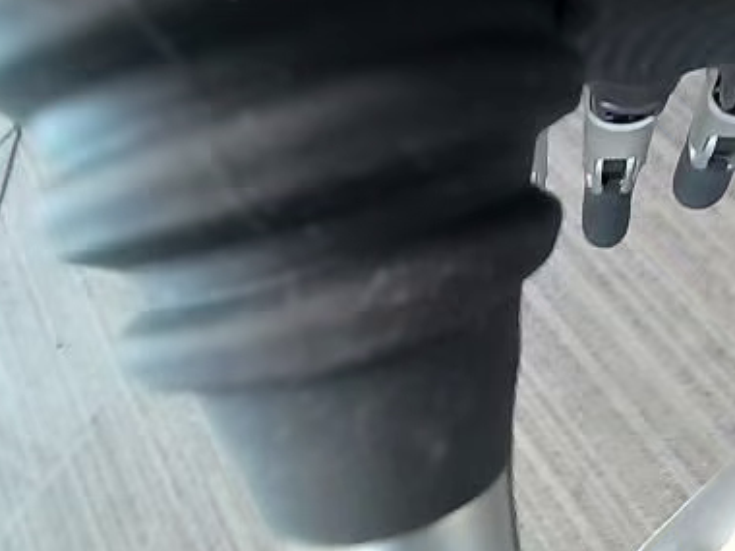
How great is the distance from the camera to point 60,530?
98.2 cm

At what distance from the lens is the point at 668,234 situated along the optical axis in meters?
0.557

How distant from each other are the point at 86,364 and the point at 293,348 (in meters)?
1.049

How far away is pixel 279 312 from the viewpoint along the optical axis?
0.184ft

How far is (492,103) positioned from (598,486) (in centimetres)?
59.5

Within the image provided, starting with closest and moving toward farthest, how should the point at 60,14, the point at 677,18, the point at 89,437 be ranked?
1. the point at 60,14
2. the point at 677,18
3. the point at 89,437

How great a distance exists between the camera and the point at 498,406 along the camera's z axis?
0.067 metres

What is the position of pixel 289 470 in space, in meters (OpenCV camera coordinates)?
(-0.008, 0.020, 0.062)

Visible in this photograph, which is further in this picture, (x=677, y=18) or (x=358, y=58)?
(x=677, y=18)

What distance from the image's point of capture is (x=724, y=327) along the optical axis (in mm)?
518

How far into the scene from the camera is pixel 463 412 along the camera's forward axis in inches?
2.44

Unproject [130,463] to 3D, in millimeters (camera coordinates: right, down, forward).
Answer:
(-348, 281, 918)

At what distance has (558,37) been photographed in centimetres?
6.4

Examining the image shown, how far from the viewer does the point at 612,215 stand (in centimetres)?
22.6

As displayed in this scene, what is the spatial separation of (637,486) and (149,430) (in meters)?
0.685

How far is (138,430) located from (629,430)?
2.313 feet

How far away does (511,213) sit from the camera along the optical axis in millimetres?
62

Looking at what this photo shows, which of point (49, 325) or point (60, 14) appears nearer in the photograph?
point (60, 14)

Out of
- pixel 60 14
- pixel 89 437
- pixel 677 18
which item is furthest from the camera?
pixel 89 437

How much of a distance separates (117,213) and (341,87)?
2.3cm

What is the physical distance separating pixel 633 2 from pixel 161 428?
916mm

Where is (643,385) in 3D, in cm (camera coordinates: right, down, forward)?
(27.5, 10.9, 55.0)

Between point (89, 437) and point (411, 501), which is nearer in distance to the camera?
point (411, 501)
